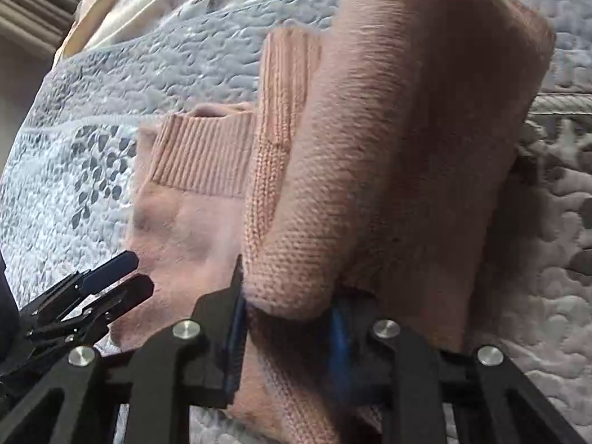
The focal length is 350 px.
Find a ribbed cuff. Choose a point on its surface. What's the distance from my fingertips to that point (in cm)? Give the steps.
Where the fingertips would meet: at (289, 277), depth ≈ 12.9 cm
Ribbed cuff: at (198, 154), depth ≈ 33.6 cm
Forward = object depth − fingertip depth = 33.6 − 12.9 = 20.7 cm
Right of the fingertips ≈ -8.9 cm
Down from the fingertips ≈ -6.5 cm
Distance = √(forward² + right² + down²) = √(20.7² + (-8.9)² + (-6.5)²) = 23.5 cm
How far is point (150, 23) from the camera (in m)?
0.52
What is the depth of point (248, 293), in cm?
9.9
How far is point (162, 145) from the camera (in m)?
0.35
